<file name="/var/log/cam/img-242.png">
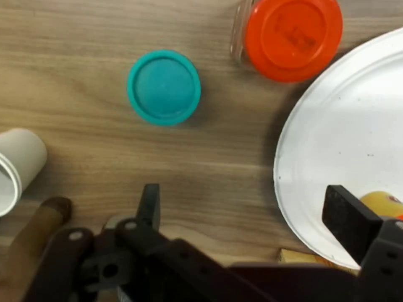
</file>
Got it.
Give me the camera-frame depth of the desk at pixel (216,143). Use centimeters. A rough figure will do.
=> 28 cm
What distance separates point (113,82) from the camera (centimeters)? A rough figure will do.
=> 26 cm
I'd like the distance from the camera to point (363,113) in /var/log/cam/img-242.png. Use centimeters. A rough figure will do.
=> 26 cm
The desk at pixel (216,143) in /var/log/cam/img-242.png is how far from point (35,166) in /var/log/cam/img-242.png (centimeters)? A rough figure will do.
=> 16 cm
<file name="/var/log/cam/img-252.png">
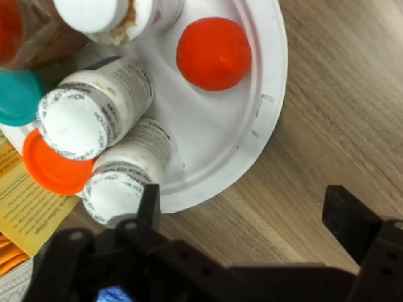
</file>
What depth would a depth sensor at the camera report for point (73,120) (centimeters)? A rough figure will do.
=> 15 cm
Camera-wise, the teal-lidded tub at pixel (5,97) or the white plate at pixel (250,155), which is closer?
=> The teal-lidded tub
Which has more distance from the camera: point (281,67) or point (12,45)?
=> Point (281,67)
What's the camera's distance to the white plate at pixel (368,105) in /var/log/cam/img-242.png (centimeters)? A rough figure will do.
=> 26 cm
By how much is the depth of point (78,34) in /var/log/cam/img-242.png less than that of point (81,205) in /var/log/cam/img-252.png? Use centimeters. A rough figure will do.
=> 4 cm
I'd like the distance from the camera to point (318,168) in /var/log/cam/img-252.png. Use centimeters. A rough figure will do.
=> 24 cm
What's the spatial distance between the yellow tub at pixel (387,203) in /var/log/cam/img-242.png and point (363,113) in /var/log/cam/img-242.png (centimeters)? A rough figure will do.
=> 8 cm
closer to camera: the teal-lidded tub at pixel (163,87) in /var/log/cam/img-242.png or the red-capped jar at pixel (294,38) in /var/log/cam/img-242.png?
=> The red-capped jar
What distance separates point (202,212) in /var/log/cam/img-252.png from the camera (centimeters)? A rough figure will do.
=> 27 cm
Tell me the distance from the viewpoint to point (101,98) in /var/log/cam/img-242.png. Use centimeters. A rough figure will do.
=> 27 cm
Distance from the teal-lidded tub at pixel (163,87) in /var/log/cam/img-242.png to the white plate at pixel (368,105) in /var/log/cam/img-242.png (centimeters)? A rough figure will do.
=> 17 cm
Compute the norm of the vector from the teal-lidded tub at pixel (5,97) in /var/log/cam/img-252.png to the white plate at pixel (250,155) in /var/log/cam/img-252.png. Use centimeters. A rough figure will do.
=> 16 cm
